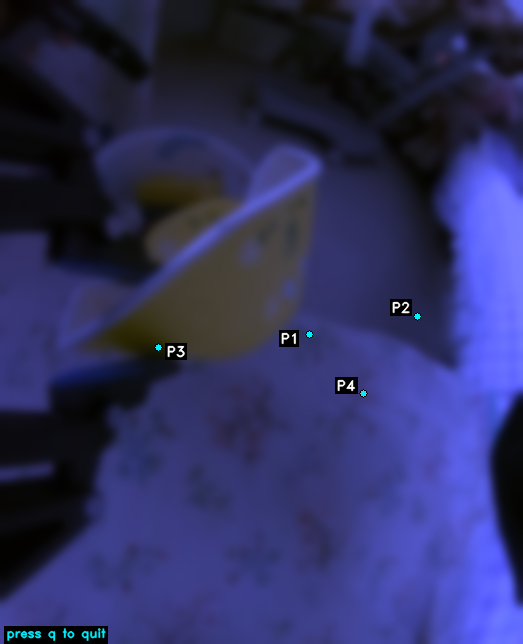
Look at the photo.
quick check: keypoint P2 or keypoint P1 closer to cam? keypoint P1
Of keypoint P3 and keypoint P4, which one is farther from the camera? keypoint P4
